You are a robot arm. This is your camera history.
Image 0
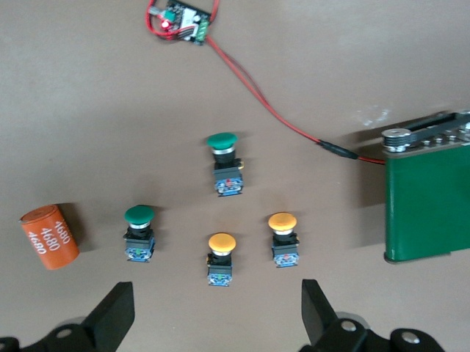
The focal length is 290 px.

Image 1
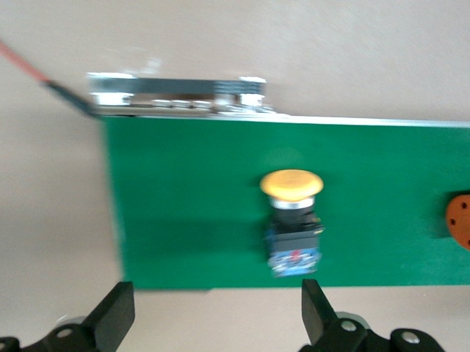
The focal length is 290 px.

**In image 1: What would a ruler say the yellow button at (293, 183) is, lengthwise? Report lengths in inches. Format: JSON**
{"estimate_in": 1.9}

